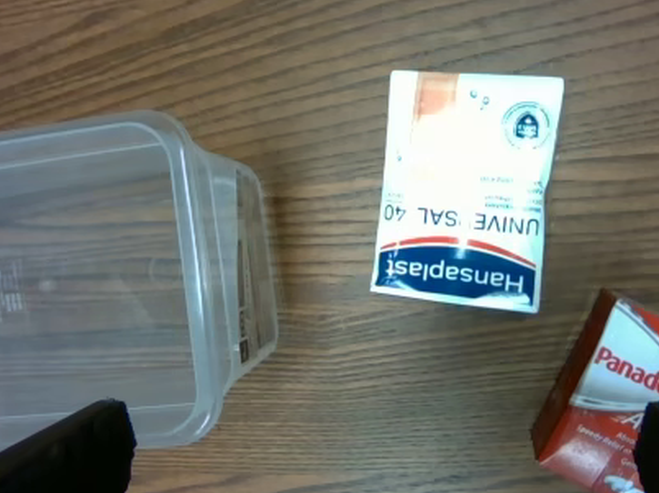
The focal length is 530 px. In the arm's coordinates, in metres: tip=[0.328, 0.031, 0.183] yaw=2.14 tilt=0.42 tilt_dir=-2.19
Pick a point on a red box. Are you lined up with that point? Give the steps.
Red box: pixel (641, 361)
Going straight down, the gripper lands at: (435, 300)
Error right in the image ≈ 0.093 m
Error up in the image ≈ -0.026 m
Image right, in the arm's axes = (cos(yaw), sin(yaw)) = (cos(2.14), sin(2.14)) = (-0.539, 0.842)
Image up, in the arm's axes = (-sin(yaw), cos(yaw)) = (-0.842, -0.539)
Move = error right * image right + error up * image up = 0.093 * (-0.539, 0.842) + (-0.026) * (-0.842, -0.539) = (-0.028, 0.092) m
New position = tip + move = (0.328, 0.031) + (-0.028, 0.092) = (0.300, 0.123) m
Length of the move = sqrt((-0.028)^2 + 0.092^2) = 0.096 m
Lined up (within 0.02 m)? 0.096 >= 0.02, so no
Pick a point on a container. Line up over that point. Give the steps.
Container: pixel (66, 269)
Going straight down, the gripper lands at: (435, 300)
Error right in the image ≈ -0.231 m
Error up in the image ≈ 0.006 m
Image right, in the arm's axes = (cos(yaw), sin(yaw)) = (cos(2.14), sin(2.14)) = (-0.539, 0.842)
Image up, in the arm's axes = (-sin(yaw), cos(yaw)) = (-0.842, -0.539)
Move = error right * image right + error up * image up = -0.231 * (-0.539, 0.842) + 0.006 * (-0.842, -0.539) = (0.119, -0.198) m
New position = tip + move = (0.328, 0.031) + (0.119, -0.198) = (0.447, -0.167) m
Length of the move = sqrt(0.119^2 + (-0.198)^2) = 0.231 m
Lined up to begin with (within 0.02 m)? 0.231 >= 0.02, so no
